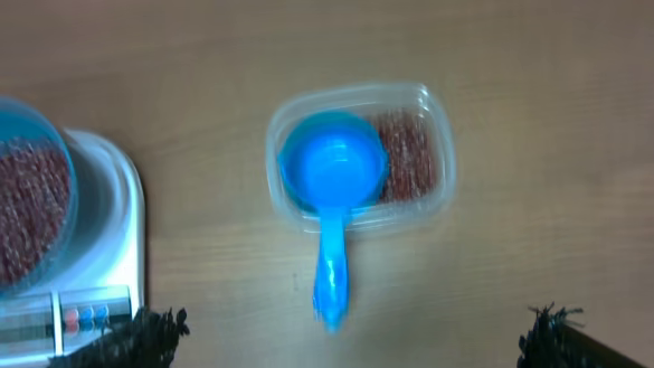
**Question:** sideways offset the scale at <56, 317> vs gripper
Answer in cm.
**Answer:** 28.4 centimetres left

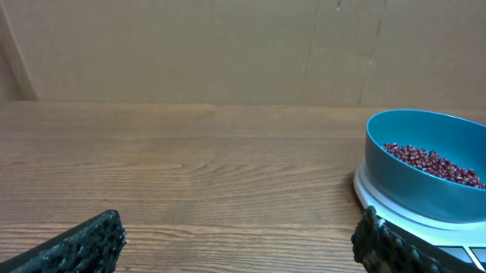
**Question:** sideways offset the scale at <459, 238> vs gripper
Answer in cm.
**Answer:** 22.7 centimetres right

